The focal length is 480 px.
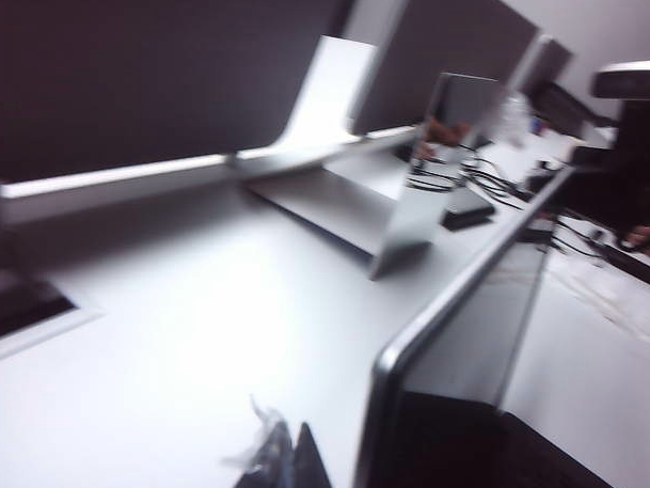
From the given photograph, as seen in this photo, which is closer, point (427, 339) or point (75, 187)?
point (427, 339)

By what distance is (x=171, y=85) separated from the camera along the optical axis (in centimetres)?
49.7

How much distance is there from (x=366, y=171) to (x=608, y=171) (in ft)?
1.63

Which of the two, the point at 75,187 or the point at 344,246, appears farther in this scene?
the point at 344,246

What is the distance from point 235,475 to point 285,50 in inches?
18.92

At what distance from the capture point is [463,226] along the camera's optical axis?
0.79 m

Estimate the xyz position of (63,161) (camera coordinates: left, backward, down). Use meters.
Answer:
(0.235, -0.446, -0.074)

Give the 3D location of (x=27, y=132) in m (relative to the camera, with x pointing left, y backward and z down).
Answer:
(0.241, -0.401, -0.090)

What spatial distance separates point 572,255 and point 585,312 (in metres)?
0.17

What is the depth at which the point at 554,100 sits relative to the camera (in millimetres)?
1745

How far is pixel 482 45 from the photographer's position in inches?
40.58

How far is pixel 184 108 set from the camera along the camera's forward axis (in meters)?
0.53

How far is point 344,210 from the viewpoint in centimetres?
62.9

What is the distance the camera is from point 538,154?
142.1cm

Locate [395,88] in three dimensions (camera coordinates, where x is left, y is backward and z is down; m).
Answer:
(-0.126, -0.864, -0.278)

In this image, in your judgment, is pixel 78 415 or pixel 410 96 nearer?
pixel 78 415

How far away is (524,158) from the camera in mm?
1314

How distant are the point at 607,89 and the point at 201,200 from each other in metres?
0.41

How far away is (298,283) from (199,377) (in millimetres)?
166

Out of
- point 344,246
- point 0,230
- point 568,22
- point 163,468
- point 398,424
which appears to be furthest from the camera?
point 568,22

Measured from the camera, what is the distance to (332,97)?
1.05 meters

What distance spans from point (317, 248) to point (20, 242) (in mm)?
288

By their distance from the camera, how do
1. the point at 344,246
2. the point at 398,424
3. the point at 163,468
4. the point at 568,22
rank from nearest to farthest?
the point at 398,424
the point at 163,468
the point at 344,246
the point at 568,22
